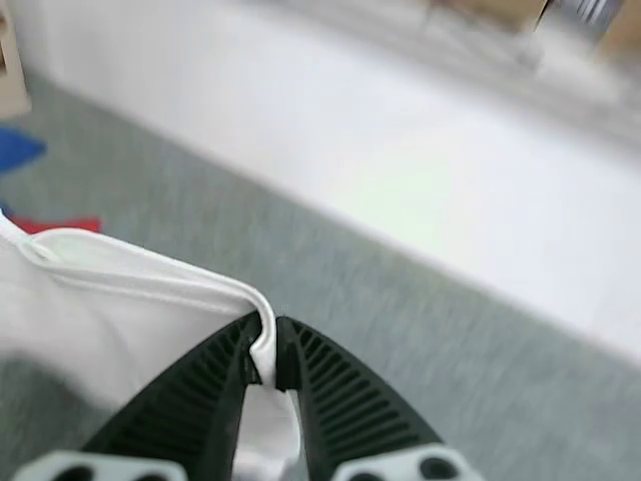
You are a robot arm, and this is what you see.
Prompt: Any idea how far the point at column 373, row 350 is from the point at column 316, row 131? Give it in m.
Response: ~0.28 metres

Prompt: At what distance from the camera does the point at column 370, row 231 appear? Give it in m.
Response: ~0.59 metres

Prompt: Camera-wise, the point at column 373, row 350 or the point at column 316, row 131, which is closer?
Response: the point at column 373, row 350

Prompt: From the viewpoint of this shot, is the point at column 429, row 92 under 1.2 metres away? True or false?
Response: true

Prompt: From the point at column 203, row 21, how far is the point at column 314, row 115? Give it in m.
Response: ~0.18 metres

Prompt: is the point at column 521, row 22 further away than 0.86 metres from cam
True or false?
Response: false

